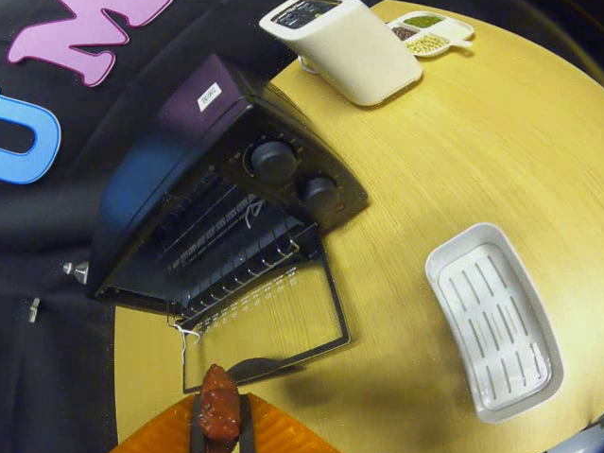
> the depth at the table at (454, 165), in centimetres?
29.6 centimetres
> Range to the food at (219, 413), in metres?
0.095 metres
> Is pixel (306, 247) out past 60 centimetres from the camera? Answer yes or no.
no
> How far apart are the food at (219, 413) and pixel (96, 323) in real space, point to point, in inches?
44.8 inches
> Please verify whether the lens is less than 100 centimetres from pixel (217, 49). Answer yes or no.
yes
